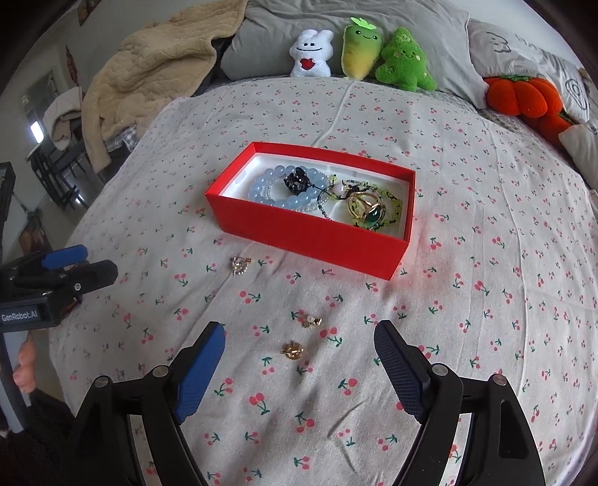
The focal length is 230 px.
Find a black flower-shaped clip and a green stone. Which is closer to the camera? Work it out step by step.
Black flower-shaped clip: at (296, 180), depth ≈ 19.9 cm
Green stone: at (372, 217), depth ≈ 17.5 cm
Compare the depths: 17.5 < 19.9
Closer: green stone
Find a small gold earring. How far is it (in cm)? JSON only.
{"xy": [292, 350], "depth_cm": 16.6}
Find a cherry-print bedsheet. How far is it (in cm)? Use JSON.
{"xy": [486, 186], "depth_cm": 23.9}
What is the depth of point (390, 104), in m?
0.318
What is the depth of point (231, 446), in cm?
12.0
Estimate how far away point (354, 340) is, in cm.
16.4
